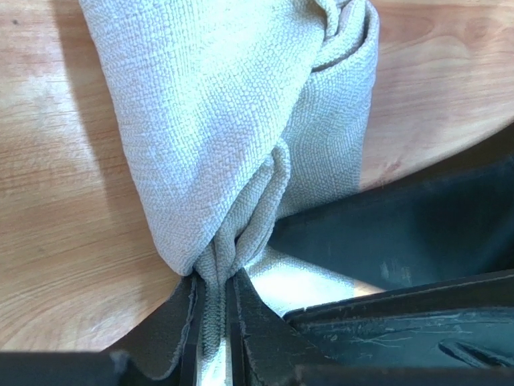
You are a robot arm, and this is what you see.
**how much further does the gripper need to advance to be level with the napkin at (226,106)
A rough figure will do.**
11 mm

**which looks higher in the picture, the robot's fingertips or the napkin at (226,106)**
the napkin at (226,106)

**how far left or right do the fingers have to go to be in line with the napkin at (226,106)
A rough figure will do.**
right 3 mm

